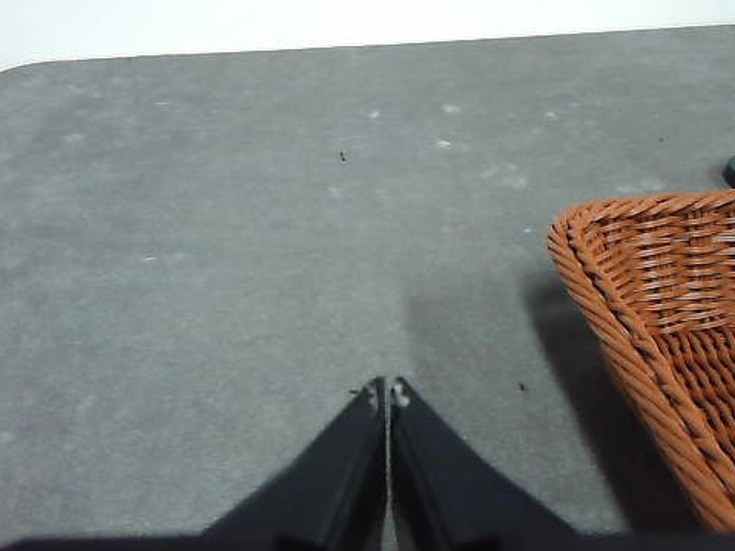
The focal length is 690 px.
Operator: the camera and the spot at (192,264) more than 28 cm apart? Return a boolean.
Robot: true
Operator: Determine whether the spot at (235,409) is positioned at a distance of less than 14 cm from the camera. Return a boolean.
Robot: false
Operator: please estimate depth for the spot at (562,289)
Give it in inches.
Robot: 14.1
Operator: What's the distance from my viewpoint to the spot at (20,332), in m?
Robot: 0.348
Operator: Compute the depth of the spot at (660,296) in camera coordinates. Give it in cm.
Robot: 31.0
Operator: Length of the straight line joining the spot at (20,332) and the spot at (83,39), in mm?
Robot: 449
